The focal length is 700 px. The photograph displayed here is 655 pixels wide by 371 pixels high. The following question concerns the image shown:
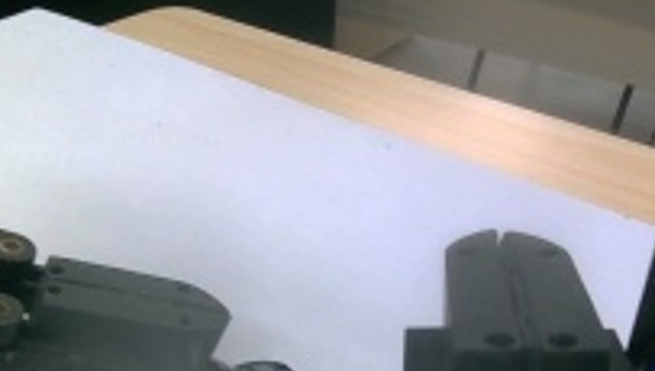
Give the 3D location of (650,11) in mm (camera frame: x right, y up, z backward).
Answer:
(582, 316, -1218)

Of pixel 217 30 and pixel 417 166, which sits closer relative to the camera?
pixel 417 166

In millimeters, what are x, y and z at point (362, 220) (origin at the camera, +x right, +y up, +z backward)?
(15, -14, -276)

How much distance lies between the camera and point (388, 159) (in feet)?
1.027

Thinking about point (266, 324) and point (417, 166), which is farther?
point (417, 166)

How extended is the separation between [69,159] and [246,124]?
78mm

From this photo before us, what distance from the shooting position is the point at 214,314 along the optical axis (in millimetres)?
166

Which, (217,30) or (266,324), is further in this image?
(217,30)

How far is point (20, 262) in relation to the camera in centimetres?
15.9

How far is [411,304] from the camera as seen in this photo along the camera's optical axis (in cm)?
23.3

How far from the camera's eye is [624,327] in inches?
8.50

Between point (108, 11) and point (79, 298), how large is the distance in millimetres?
827

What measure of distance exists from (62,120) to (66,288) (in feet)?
0.725

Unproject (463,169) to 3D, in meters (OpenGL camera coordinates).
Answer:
(0.060, 0.007, -0.303)

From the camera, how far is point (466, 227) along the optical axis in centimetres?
26.8

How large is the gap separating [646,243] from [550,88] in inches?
61.42

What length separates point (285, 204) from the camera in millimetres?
289

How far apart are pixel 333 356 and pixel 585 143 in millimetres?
211

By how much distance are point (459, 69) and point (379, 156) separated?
1475 millimetres

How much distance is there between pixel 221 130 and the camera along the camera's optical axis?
0.343 metres

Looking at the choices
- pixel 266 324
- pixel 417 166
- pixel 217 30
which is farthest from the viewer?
pixel 217 30

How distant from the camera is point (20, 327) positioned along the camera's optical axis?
0.491 feet

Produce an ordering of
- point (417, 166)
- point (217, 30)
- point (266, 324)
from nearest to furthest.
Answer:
point (266, 324)
point (417, 166)
point (217, 30)
